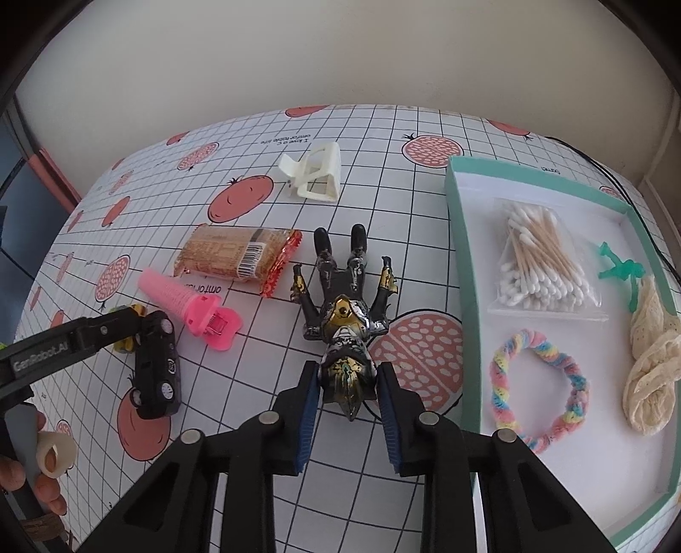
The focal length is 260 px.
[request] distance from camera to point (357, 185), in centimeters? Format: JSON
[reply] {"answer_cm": 21.3}
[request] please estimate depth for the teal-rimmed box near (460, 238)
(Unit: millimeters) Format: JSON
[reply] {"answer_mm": 151}
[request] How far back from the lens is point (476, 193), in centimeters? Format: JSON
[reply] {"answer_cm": 18.5}
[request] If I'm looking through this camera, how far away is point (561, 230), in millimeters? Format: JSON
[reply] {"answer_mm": 130}
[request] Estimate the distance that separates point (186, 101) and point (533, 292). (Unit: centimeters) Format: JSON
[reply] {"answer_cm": 68.6}
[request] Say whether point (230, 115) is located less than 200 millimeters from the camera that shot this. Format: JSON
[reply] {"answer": false}
